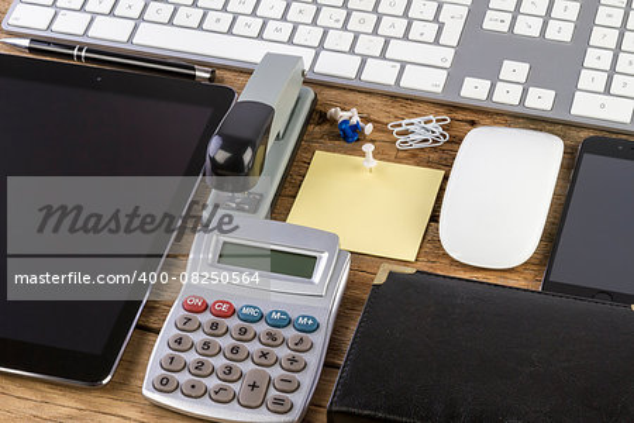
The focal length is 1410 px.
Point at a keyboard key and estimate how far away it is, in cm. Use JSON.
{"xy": [420, 54], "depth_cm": 88.1}
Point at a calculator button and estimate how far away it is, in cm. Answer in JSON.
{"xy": [254, 388], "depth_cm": 70.9}
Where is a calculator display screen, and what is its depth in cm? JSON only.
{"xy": [266, 260], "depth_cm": 76.1}
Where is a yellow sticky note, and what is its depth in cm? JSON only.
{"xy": [368, 203], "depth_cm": 81.0}
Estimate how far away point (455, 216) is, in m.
0.779
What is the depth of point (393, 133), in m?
0.853
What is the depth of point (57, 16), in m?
0.934
